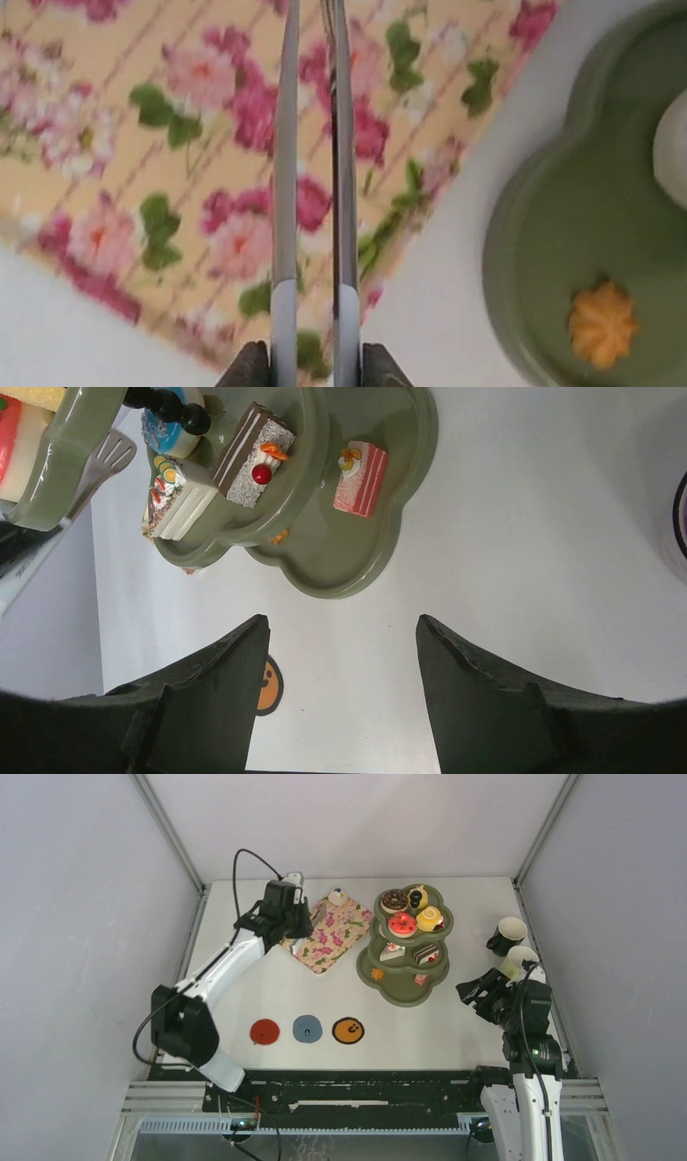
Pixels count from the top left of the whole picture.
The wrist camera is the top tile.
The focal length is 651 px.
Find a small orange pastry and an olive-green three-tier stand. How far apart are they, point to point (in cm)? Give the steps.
Small orange pastry: at (603, 324), depth ~ 35.2 cm
Olive-green three-tier stand: at (550, 203), depth ~ 34.7 cm
Gap in the image plane ~ 7.2 cm
Depth gap = 35.2 - 34.7 = 0.5 cm
Distance = sqrt(gap in the image plane**2 + depth gap**2) = sqrt(7.2**2 + 0.5**2) = 7.2 cm
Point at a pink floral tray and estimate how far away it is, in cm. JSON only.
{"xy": [134, 112], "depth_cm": 30.3}
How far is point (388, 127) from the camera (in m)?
0.330
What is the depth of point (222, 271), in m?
0.314
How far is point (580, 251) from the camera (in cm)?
35.4
